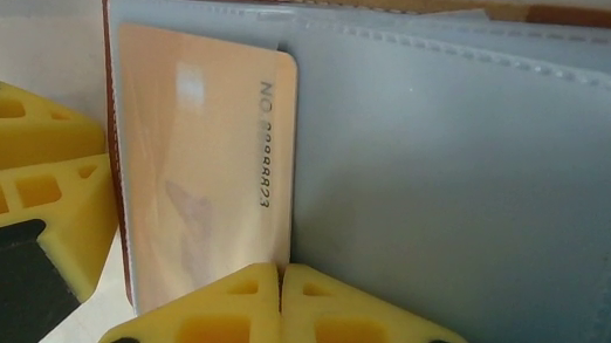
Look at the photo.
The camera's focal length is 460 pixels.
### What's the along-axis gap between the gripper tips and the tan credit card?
1.9 centimeters.

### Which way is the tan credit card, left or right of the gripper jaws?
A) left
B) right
A) left

